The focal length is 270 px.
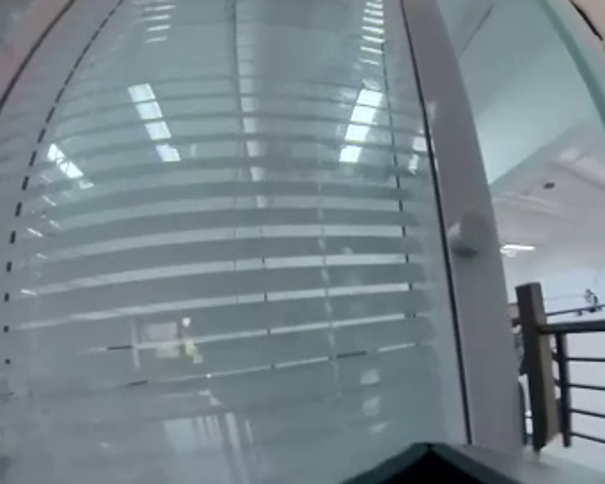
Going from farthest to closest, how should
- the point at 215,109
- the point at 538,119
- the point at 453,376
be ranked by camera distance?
the point at 538,119
the point at 215,109
the point at 453,376

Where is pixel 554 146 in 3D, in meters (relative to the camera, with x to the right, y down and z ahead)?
(1.467, -0.732, 1.199)

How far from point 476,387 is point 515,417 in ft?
0.15

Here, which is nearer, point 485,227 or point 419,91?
point 485,227

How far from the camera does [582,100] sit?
0.96 m

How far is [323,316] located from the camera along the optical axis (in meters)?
0.15

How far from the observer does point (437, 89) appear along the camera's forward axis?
214 millimetres

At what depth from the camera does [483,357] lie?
13.5cm

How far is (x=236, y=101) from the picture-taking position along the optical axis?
0.19 m

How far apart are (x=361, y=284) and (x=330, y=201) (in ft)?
0.18

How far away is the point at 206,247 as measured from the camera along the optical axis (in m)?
0.16

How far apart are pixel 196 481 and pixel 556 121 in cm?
206.7

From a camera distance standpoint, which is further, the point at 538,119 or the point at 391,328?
the point at 538,119

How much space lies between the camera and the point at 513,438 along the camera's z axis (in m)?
0.11

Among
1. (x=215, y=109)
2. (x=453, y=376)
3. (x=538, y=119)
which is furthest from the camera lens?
(x=538, y=119)

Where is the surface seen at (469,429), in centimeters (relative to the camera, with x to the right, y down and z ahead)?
(10.0, 12.1, 11.9)

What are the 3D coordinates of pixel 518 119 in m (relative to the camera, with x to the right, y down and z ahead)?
(1.386, -0.978, 1.458)

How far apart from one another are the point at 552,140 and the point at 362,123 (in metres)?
1.81

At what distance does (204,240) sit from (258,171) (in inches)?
2.04

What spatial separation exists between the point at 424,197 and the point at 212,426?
19.4 centimetres

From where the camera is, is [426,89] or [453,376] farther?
[426,89]

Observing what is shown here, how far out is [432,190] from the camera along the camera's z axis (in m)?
0.18

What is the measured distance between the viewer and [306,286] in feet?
0.51
